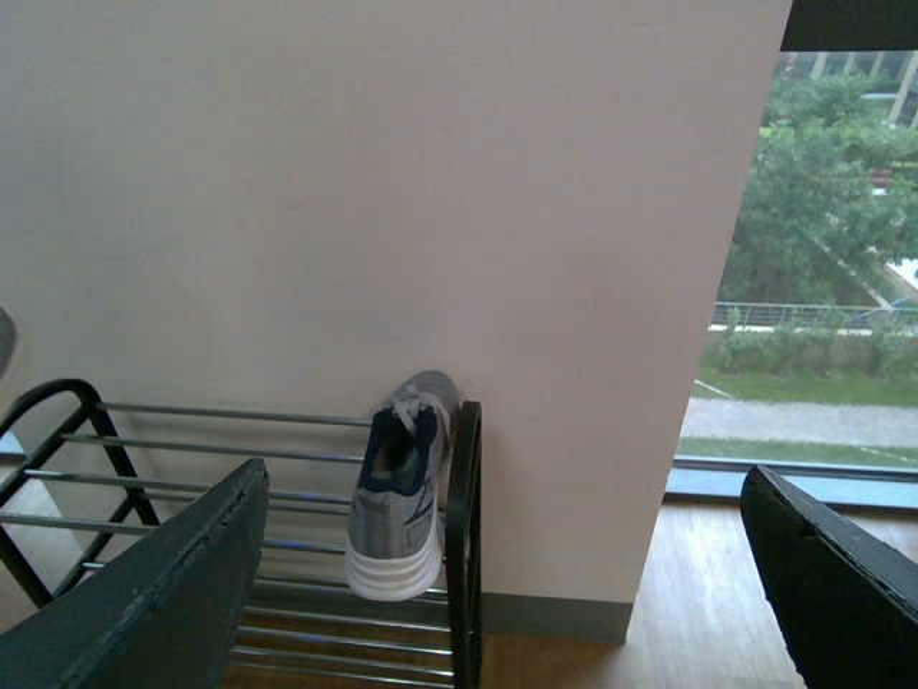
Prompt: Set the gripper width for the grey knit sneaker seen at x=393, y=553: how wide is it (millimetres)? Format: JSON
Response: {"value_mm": 66}

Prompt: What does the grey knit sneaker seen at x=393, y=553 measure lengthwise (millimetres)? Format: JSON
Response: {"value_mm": 212}

